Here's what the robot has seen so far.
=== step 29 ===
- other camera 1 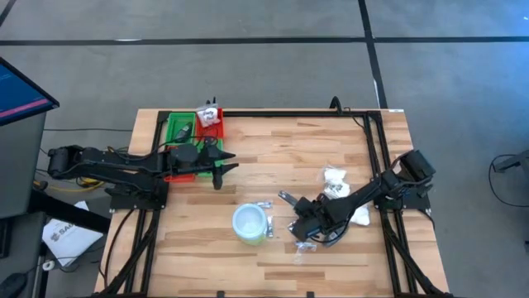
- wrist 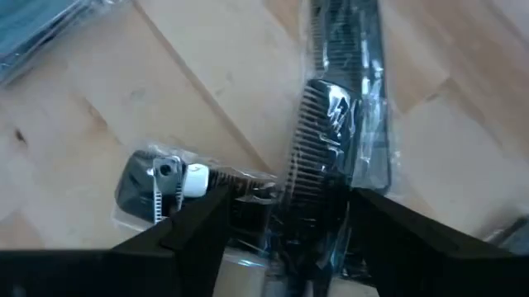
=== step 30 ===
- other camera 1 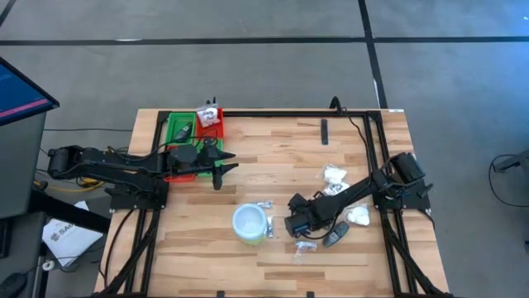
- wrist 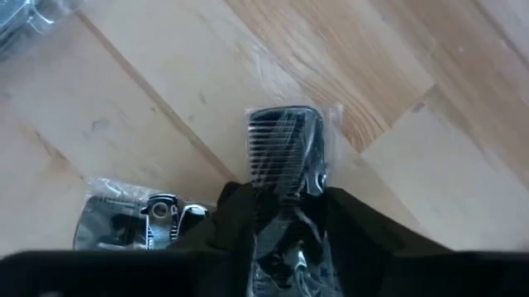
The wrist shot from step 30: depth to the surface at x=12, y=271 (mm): 36
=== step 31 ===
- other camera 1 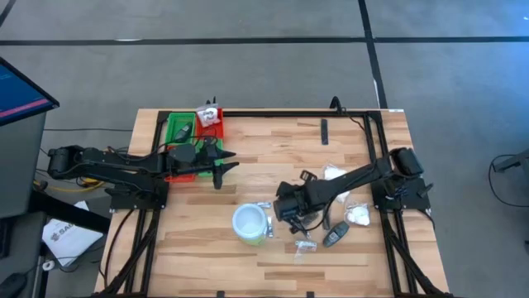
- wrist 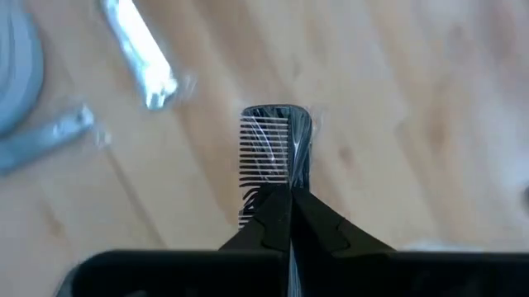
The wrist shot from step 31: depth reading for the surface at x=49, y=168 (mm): 156
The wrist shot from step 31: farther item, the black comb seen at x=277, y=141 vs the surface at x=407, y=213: surface at x=407, y=213
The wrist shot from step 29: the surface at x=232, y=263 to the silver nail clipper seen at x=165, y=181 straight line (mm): 44
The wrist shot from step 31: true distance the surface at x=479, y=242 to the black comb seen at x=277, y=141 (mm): 254
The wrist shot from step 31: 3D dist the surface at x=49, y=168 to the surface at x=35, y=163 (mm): 8
